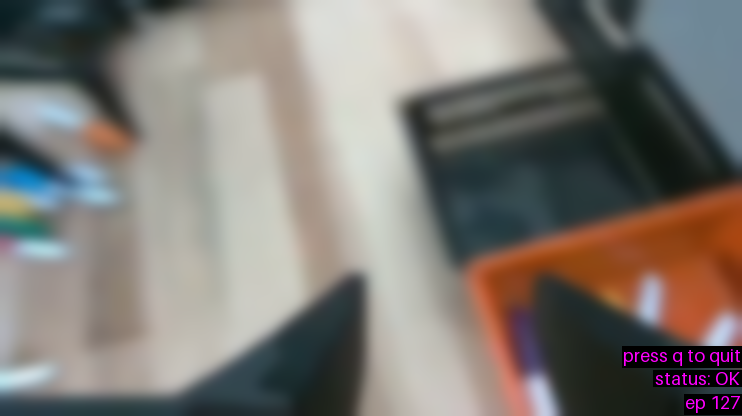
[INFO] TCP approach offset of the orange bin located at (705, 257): 14.6 centimeters
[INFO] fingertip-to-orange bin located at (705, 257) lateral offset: Right 15.5 centimeters
